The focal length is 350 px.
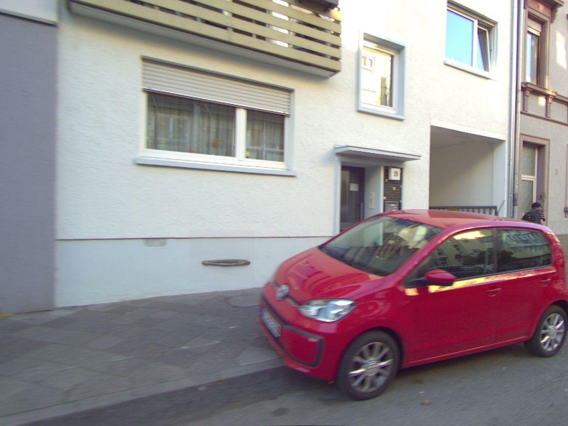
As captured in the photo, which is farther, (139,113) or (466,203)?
(466,203)

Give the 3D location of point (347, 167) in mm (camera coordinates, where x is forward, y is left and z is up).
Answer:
(7293, -1336, 917)

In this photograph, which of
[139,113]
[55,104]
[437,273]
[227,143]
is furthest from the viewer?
[227,143]

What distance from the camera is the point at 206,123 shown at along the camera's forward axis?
19.9ft

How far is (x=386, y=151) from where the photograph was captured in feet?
21.9

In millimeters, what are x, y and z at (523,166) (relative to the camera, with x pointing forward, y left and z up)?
(9936, -7132, 1337)

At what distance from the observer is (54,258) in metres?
4.74

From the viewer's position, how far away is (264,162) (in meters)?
6.16

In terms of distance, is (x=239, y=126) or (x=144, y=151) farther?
(x=239, y=126)

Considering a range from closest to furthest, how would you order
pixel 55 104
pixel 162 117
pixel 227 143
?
pixel 55 104 → pixel 162 117 → pixel 227 143

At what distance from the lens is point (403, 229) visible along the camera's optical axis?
4.45 m

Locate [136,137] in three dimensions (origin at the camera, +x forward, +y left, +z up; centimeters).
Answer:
(526, 213, 106)

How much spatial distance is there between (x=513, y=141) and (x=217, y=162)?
26.4ft

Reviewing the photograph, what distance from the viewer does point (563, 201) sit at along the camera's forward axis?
10857mm

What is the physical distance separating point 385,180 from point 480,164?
4367 mm

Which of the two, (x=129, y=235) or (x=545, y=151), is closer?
(x=129, y=235)

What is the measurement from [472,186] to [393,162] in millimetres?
4110

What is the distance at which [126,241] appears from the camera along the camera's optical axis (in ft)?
16.8

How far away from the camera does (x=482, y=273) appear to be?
3.38 m

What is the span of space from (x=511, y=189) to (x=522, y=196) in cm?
122

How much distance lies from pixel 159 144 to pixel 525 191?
10308mm

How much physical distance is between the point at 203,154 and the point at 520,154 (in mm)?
9342

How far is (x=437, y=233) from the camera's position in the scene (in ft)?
10.7
